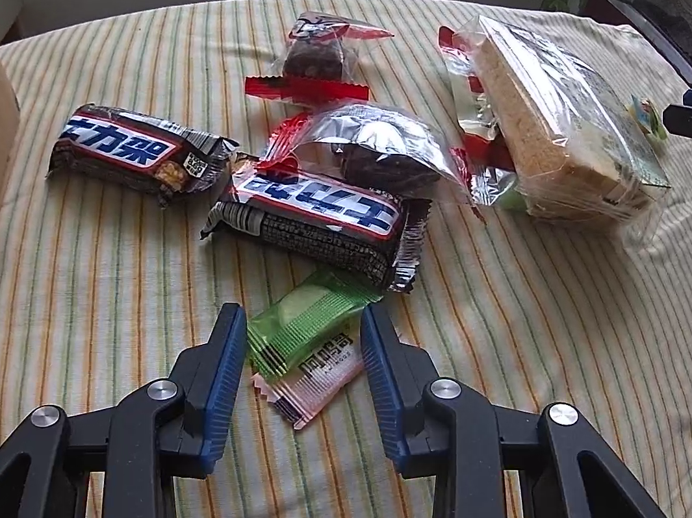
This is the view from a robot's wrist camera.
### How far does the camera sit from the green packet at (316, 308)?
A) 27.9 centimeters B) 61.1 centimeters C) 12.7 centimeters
C

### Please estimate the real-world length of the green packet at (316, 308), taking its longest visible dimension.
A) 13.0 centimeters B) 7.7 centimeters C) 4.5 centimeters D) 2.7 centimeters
C

